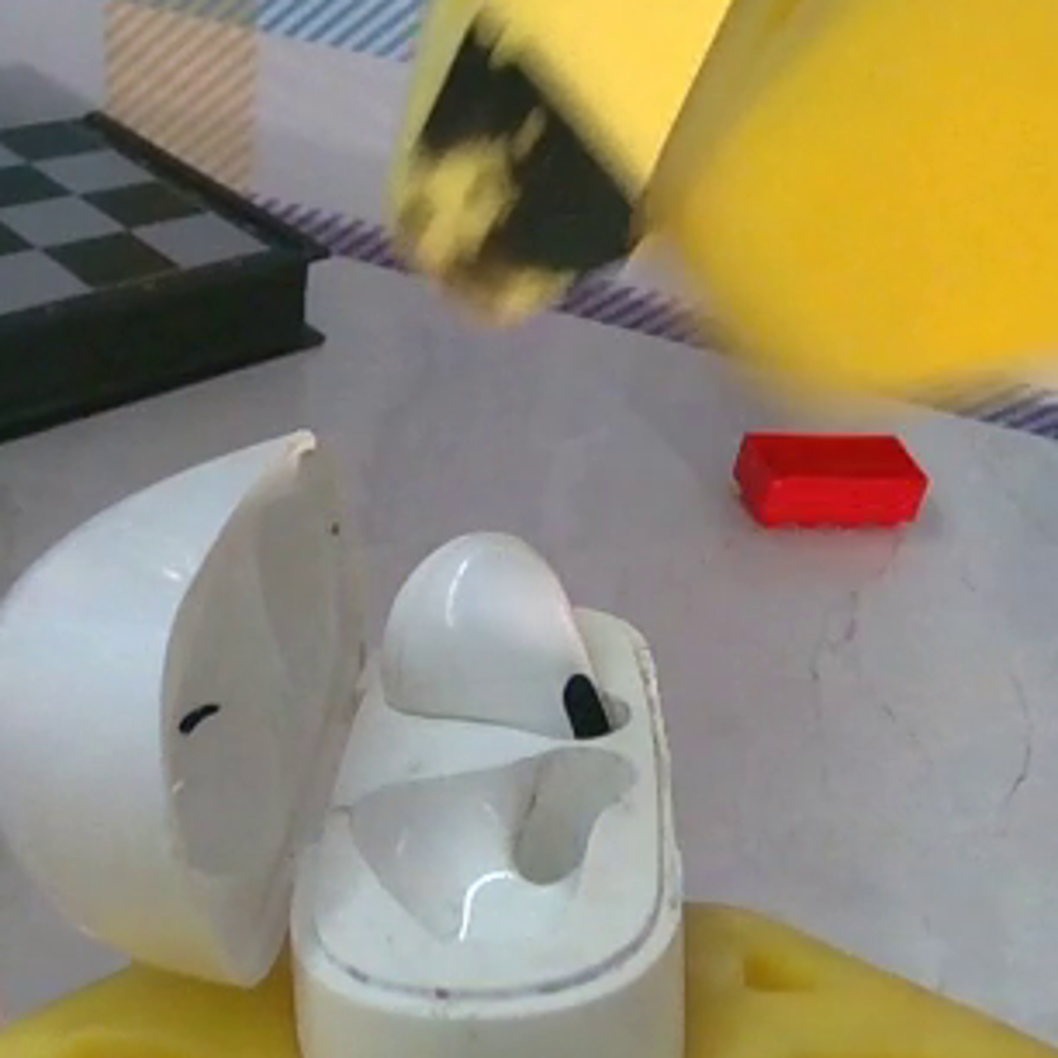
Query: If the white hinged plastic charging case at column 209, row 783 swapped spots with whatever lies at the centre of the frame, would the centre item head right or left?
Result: left
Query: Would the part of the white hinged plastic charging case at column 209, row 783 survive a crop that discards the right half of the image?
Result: yes
